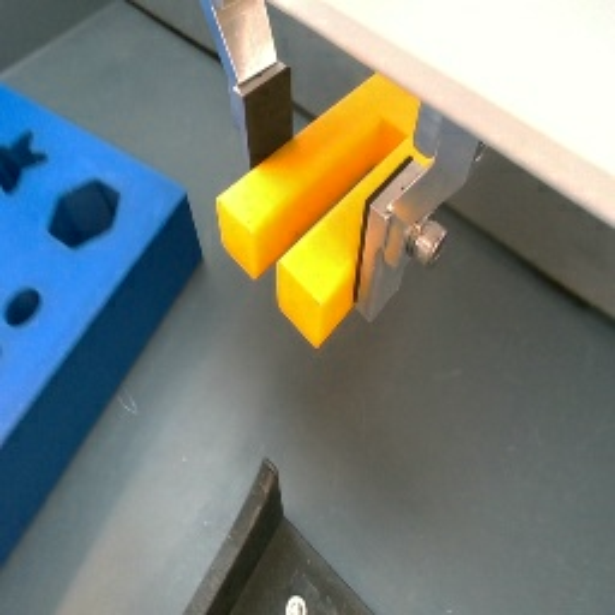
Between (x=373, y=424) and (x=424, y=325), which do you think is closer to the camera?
(x=373, y=424)

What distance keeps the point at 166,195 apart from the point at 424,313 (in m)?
0.18

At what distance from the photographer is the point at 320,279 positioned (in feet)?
0.41

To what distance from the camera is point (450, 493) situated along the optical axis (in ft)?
0.68

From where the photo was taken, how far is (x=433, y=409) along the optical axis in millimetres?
228

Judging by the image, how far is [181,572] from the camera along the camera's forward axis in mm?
192

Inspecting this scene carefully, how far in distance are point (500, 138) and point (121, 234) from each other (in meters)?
0.21

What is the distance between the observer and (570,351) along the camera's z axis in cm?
24.4

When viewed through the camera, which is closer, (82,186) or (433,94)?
(433,94)

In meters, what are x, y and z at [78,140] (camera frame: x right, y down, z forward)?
(-0.152, -0.086, 0.254)

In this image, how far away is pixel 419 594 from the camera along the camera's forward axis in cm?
18.8

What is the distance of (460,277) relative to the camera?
0.882 ft

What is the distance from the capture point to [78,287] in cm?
20.4

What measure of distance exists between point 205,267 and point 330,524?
156mm

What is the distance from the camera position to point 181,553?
0.20 meters

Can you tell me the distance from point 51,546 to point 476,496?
231 mm

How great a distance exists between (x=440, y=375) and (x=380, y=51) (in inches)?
7.60

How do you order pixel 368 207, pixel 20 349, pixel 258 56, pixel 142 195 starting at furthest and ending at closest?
pixel 142 195, pixel 20 349, pixel 258 56, pixel 368 207

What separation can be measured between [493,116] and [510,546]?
0.20 m

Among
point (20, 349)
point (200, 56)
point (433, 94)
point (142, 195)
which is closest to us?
point (433, 94)

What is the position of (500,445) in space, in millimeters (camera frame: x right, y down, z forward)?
(118, 61, 219)

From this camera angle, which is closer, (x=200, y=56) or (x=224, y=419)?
(x=224, y=419)

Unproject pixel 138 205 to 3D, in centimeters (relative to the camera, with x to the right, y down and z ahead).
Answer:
(-10.0, -4.7, 22.9)
